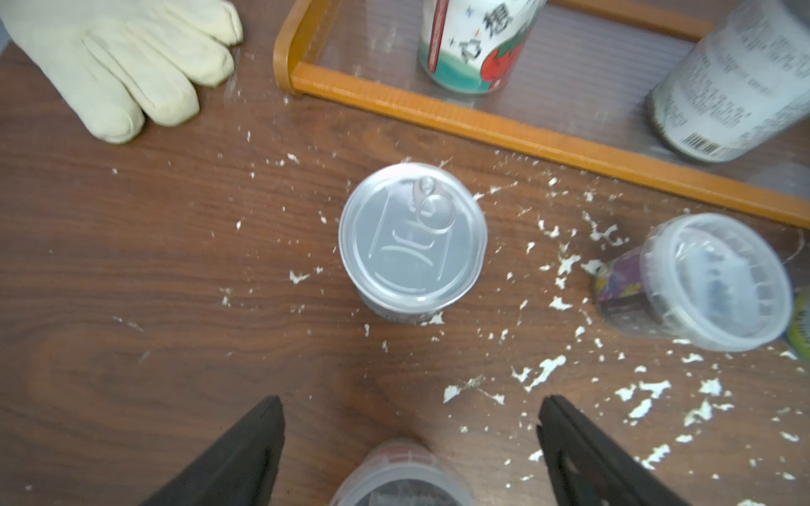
Input: Estimate the short tin can seen at 412,232's real width, not how big it looks in the image. I need it in inches. Digits only.
Output: 2.9
Input: please estimate depth for the short tin can seen at 412,232
I need it in inches. Digits only.
Output: 5.7
